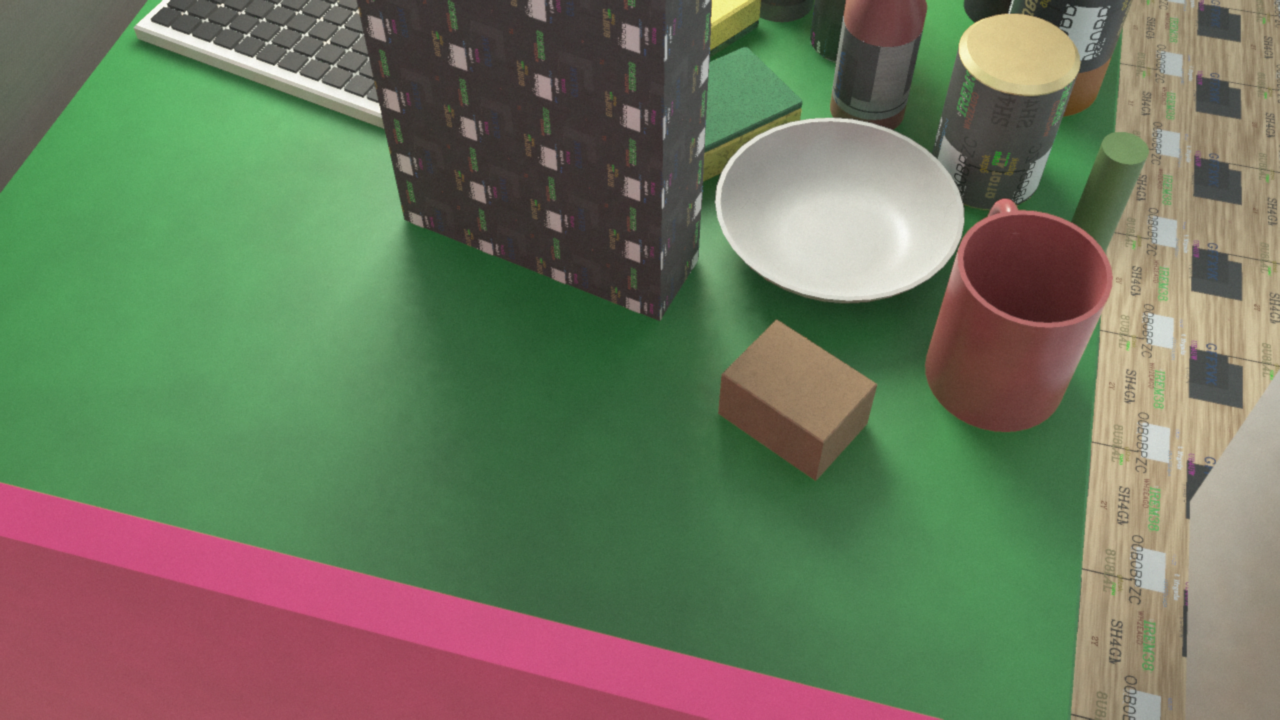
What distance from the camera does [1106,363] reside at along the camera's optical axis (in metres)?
1.650

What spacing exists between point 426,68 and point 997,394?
0.373 m

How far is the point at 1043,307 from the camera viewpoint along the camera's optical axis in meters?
0.781

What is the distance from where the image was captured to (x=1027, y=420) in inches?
29.87

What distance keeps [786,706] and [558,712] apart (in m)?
0.085

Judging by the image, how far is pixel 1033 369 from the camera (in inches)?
28.15

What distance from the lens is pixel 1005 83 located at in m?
0.784

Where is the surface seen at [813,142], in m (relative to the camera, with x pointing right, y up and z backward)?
(0.117, 0.146, -0.874)

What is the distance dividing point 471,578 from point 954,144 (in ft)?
1.357

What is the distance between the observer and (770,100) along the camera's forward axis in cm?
88.4

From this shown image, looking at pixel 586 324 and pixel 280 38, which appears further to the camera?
pixel 280 38

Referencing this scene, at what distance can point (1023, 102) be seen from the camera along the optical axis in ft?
2.583

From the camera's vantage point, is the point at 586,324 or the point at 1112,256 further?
the point at 1112,256

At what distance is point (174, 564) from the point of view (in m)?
0.468

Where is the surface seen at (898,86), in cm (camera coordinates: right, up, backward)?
(17.5, 18.5, -88.0)

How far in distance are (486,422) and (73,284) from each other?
0.292m
